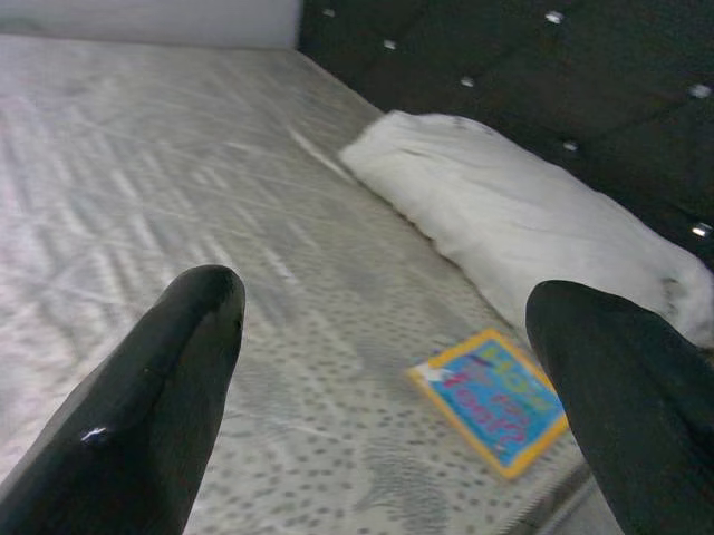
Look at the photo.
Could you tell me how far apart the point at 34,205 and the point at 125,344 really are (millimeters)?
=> Close to 701 mm.
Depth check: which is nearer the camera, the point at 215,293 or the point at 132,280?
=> The closer one is the point at 215,293.
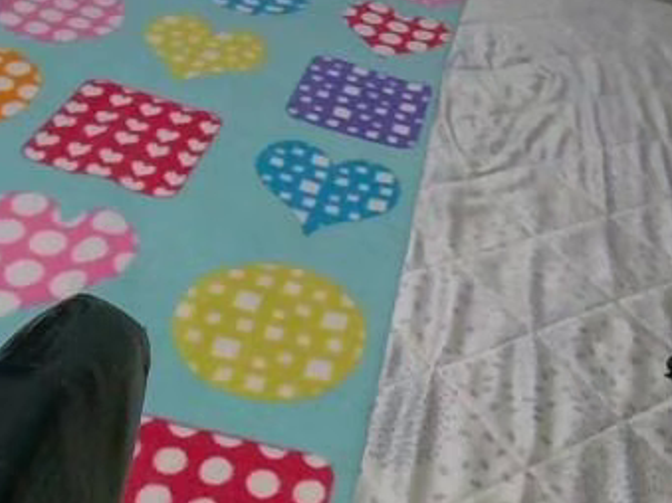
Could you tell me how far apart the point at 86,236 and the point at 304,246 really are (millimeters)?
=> Close to 166 mm.
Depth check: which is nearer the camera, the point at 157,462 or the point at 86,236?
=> The closer one is the point at 157,462.
